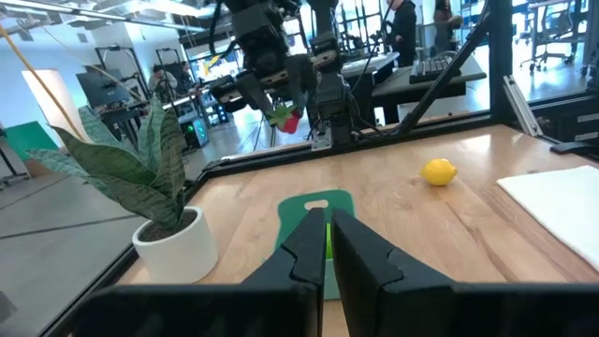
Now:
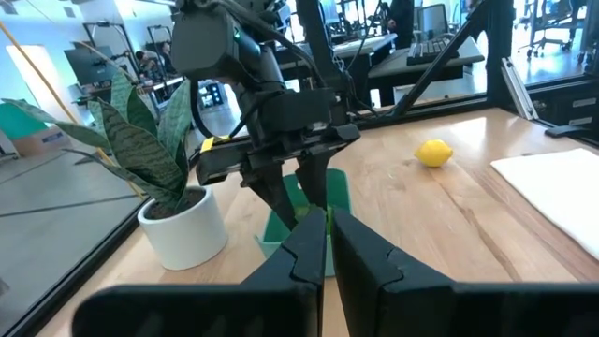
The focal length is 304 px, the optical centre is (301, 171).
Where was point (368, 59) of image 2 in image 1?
[371, 78]
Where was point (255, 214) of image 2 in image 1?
[262, 236]
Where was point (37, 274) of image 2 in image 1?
[44, 295]
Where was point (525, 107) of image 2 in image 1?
[529, 123]
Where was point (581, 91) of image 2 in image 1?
[585, 106]
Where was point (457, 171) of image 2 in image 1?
[463, 190]
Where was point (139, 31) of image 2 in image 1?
[148, 53]
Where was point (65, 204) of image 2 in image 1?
[74, 224]
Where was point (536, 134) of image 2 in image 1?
[542, 151]
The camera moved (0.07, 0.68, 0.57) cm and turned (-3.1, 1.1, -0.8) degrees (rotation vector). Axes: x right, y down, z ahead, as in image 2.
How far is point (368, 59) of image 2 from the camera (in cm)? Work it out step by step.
Match in image 1: (371, 78)
Lens distortion: small
Without the rotation = (371, 78) rotated by (3.1, -1.1, 0.8) degrees = (368, 61)
Disparity in y = 61 - 59 = 2 px, too small to triangulate
Depth ≈ 107.3 cm
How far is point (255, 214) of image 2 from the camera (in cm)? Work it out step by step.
Match in image 1: (262, 236)
Lens distortion: small
Without the rotation = (262, 236) rotated by (3.1, -1.1, 0.8) degrees = (256, 219)
Disparity in y = 219 - 214 = 5 px, too small to triangulate
Depth ≈ 46.8 cm
